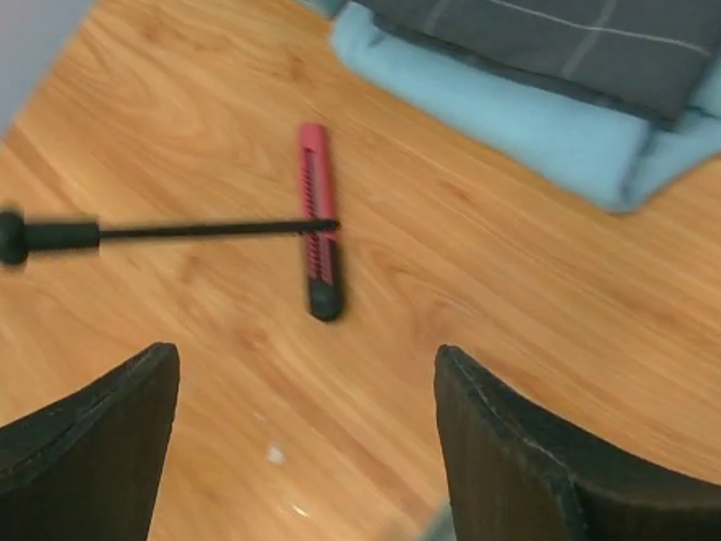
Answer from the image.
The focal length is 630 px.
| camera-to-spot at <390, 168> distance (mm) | 457 |
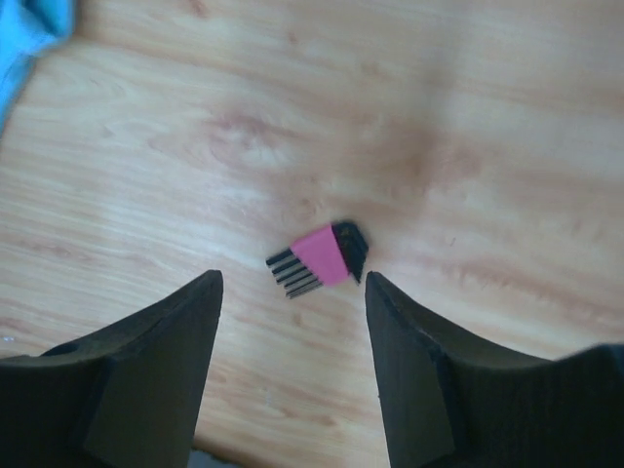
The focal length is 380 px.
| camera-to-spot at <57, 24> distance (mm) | 204 |
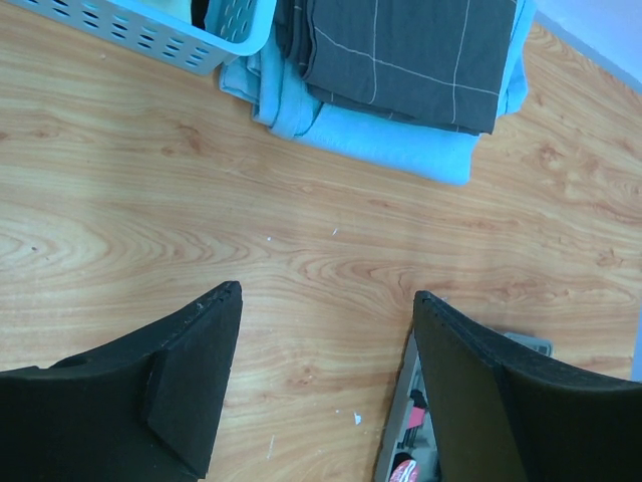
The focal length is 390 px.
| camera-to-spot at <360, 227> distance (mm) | 376 |
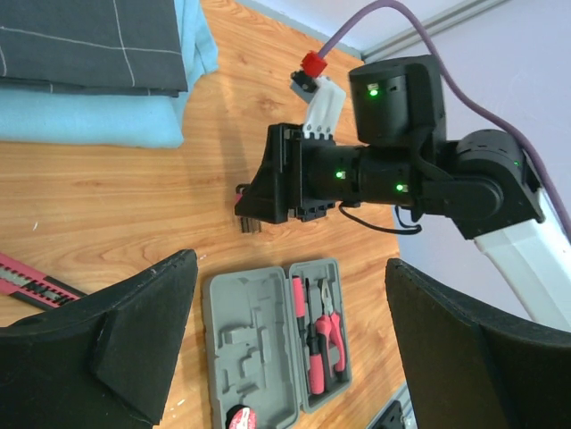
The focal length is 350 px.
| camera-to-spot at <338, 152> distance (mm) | 336 |
